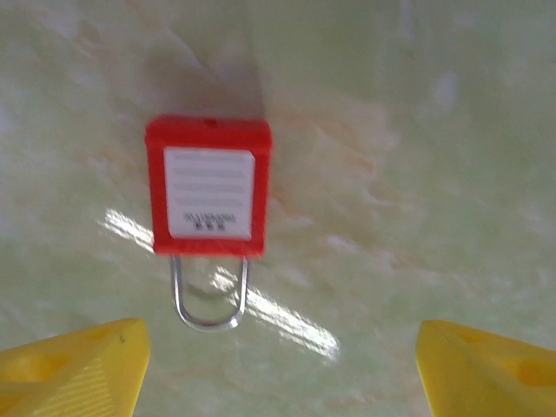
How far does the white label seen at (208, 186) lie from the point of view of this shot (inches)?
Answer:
approx. 4 inches
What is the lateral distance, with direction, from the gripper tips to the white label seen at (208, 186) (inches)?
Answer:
1 inch left
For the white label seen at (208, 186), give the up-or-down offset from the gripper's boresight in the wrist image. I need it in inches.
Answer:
1 inch up
